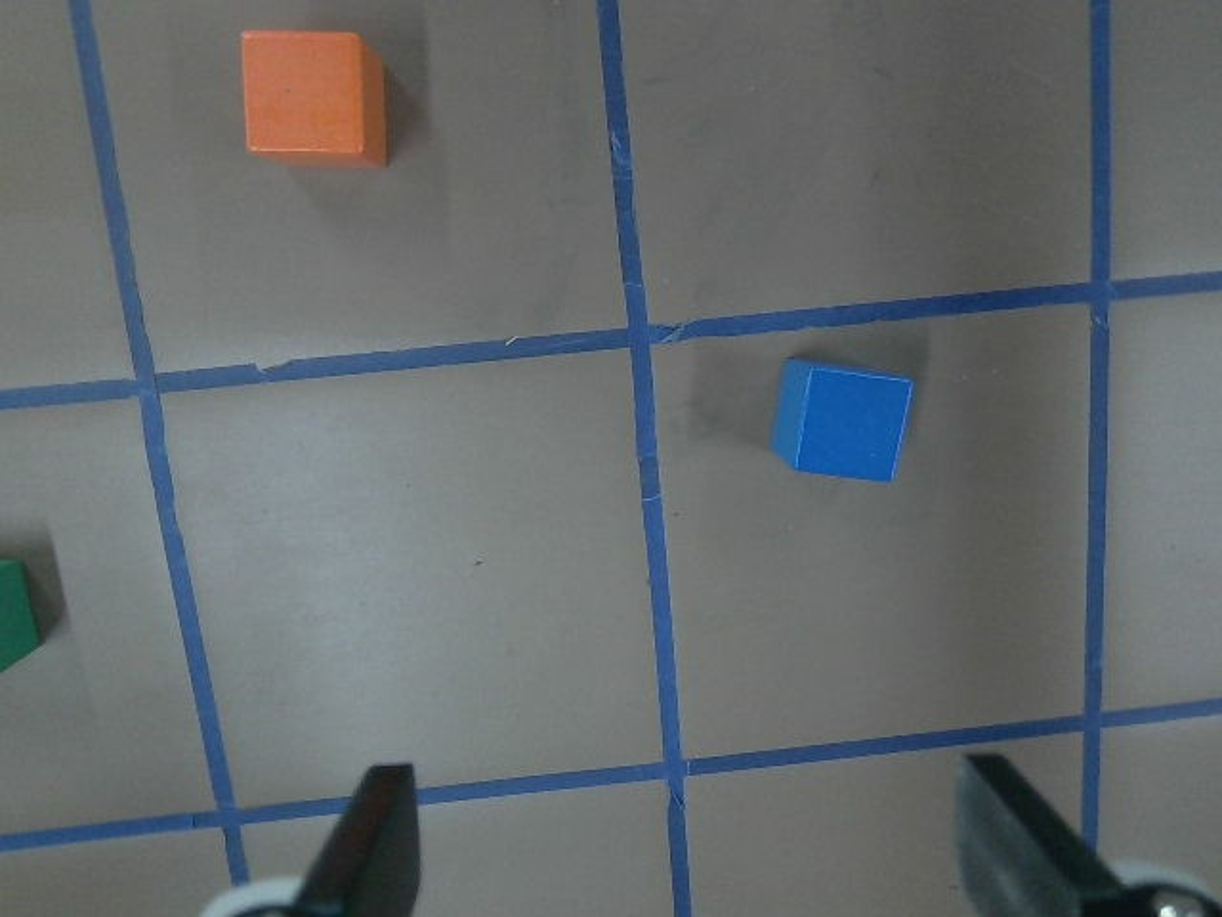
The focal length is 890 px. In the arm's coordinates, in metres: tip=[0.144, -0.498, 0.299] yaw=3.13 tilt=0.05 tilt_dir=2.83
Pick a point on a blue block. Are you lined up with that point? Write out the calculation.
Blue block: at (842, 419)
Spot straight below the gripper: (613, 498)
Offset right in the image ≈ 0.105 m
Offset up in the image ≈ 0.041 m
Image right, in the arm's axes = (cos(yaw), sin(yaw)) = (cos(3.13), sin(3.13)) = (-1.000, 0.012)
Image up, in the arm's axes = (-sin(yaw), cos(yaw)) = (-0.012, -1.000)
Move = offset right · image right + offset up · image up = 0.105 · (-1.000, 0.012) + 0.041 · (-0.012, -1.000) = (-0.105, -0.040) m
New position = tip + move = (0.144, -0.498) + (-0.105, -0.040) = (0.039, -0.538) m
Length of the move = √((-0.105)² + (-0.040)²) = 0.112 m
Lined up (within 0.02 m)? 0.112 ≥ 0.02, so no
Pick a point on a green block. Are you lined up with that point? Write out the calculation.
Green block: at (20, 631)
Spot straight below the gripper: (613, 498)
Offset right in the image ≈ -0.302 m
Offset up in the image ≈ -0.057 m
Image right, in the arm's axes = (cos(yaw), sin(yaw)) = (cos(3.13), sin(3.13)) = (-1.000, 0.012)
Image up, in the arm's axes = (-sin(yaw), cos(yaw)) = (-0.012, -1.000)
Move = offset right · image right + offset up · image up = -0.302 · (-1.000, 0.012) + (-0.057) · (-0.012, -1.000) = (0.303, 0.053) m
New position = tip + move = (0.144, -0.498) + (0.303, 0.053) = (0.447, -0.445) m
Length of the move = √(0.303² + 0.053²) = 0.308 m
Lined up (within 0.02 m)? 0.308 ≥ 0.02, so no
